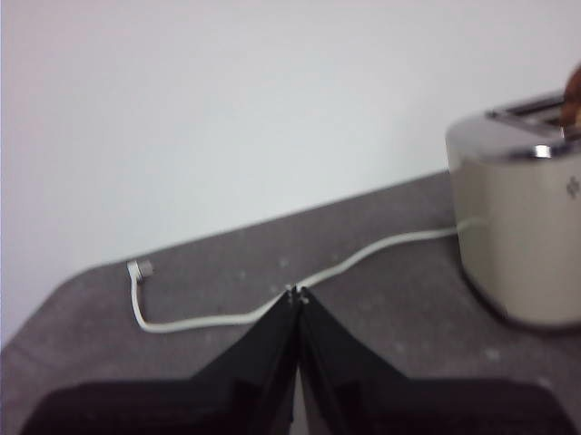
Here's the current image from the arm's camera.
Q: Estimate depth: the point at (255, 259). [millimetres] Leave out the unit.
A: 659
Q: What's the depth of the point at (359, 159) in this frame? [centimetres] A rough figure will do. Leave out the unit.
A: 79
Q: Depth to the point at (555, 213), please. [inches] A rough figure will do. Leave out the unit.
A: 12
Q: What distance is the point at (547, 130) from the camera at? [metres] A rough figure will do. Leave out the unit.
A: 0.32
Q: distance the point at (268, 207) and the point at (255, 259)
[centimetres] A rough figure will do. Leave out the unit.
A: 17
